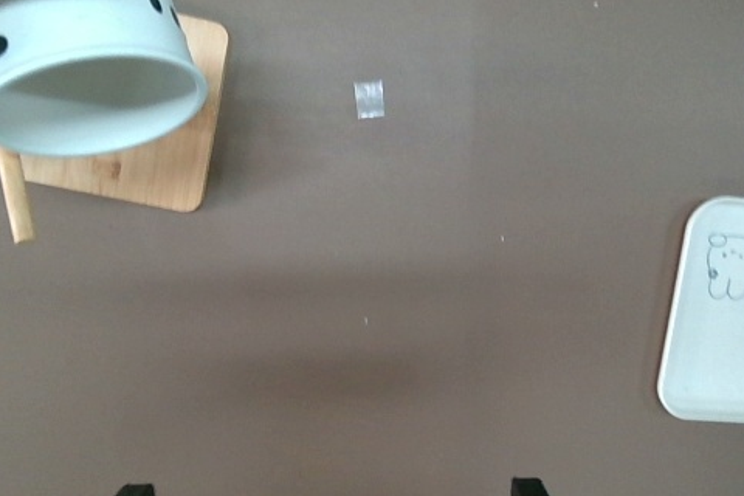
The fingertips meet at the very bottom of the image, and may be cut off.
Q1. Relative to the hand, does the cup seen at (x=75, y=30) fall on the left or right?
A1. Left

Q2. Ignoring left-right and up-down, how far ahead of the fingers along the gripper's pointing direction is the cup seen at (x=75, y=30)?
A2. 2.9 inches

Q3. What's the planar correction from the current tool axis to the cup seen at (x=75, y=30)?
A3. 4.1 inches left and 5.7 inches up

